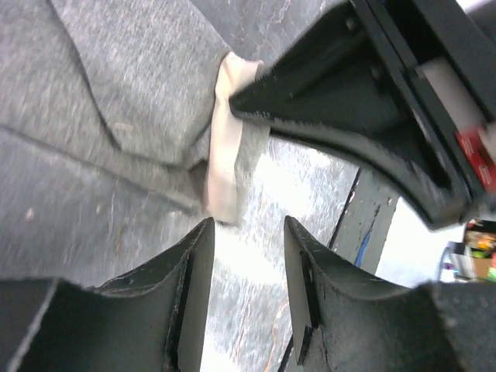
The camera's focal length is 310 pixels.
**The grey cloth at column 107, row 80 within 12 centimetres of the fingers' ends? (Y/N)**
Y

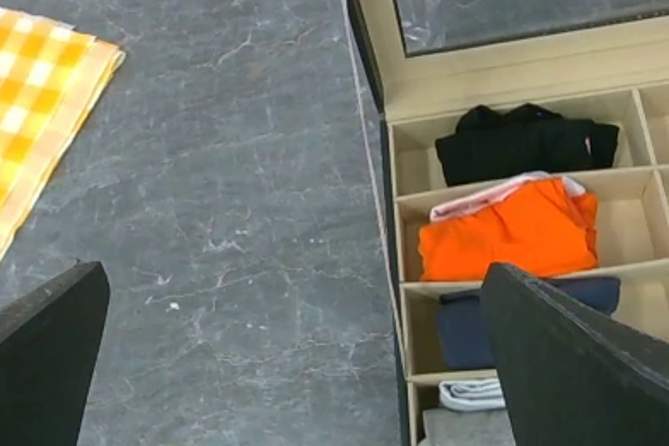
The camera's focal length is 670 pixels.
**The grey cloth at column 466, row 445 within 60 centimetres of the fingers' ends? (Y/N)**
Y

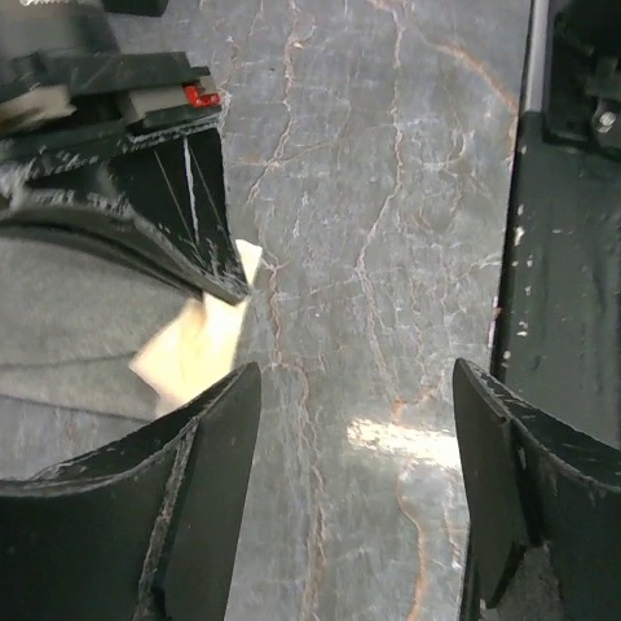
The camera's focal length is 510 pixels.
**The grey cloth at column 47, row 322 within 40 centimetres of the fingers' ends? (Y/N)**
Y

